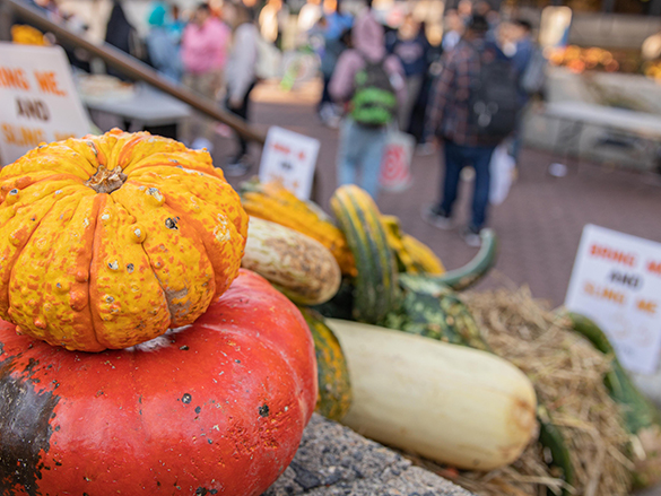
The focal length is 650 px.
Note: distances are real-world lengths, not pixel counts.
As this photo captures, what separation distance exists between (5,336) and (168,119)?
4902mm

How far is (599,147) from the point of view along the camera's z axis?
12063 millimetres

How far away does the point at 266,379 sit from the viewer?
1.23 metres

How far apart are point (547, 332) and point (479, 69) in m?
4.55

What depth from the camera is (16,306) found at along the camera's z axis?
1.09 meters

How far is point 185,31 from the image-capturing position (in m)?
11.0

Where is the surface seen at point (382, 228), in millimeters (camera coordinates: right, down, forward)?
(174, -65, 2204)

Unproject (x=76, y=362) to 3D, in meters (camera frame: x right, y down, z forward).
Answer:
(-0.47, 0.21, 1.18)

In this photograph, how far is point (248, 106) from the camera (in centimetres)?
1166

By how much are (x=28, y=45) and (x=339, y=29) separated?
47.0 feet

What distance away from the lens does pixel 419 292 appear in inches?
96.1

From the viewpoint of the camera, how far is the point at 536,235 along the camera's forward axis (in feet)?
26.5

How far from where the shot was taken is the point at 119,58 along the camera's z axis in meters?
2.89

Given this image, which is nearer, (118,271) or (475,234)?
(118,271)

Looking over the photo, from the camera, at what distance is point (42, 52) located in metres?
2.50

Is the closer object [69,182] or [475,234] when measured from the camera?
[69,182]

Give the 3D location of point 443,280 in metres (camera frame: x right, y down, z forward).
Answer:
(0.47, 0.14, 2.76)

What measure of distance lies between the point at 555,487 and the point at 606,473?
480 millimetres

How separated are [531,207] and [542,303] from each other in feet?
19.8

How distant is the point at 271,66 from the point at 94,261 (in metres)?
18.2

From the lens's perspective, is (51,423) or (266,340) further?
(266,340)

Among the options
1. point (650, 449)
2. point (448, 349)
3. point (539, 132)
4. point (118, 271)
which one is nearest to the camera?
point (118, 271)

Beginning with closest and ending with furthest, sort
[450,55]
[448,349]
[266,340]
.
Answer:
[266,340], [448,349], [450,55]
